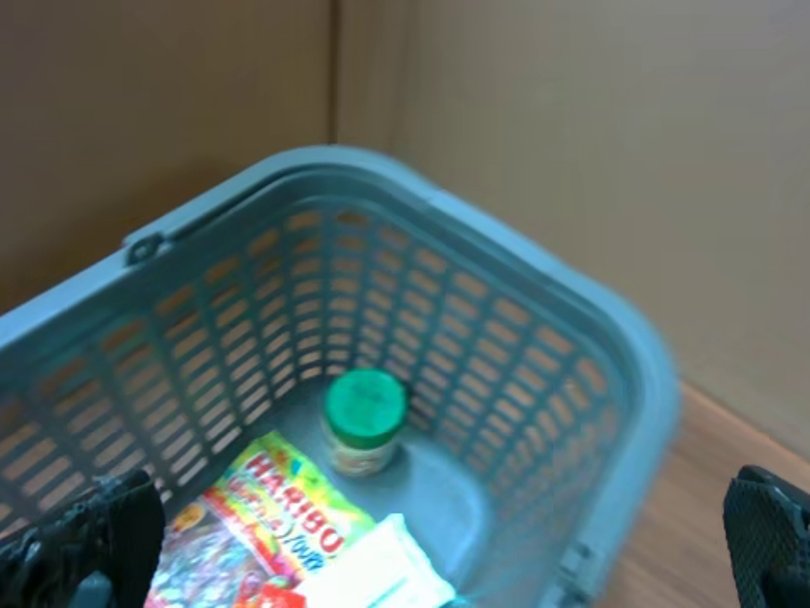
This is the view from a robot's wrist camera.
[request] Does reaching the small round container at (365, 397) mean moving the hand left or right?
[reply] Measured against the claw, the small round container at (365, 397) lies left.
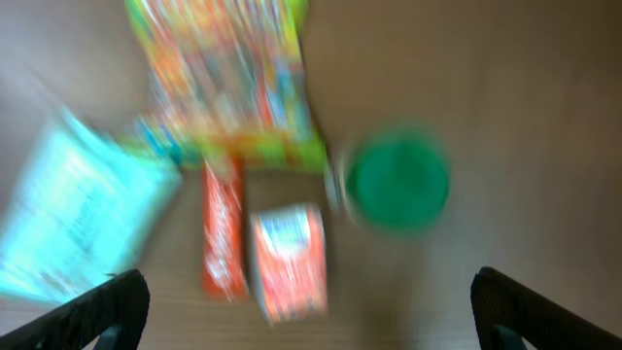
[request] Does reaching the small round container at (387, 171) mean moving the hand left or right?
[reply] Measured against the claw, the small round container at (387, 171) lies right.
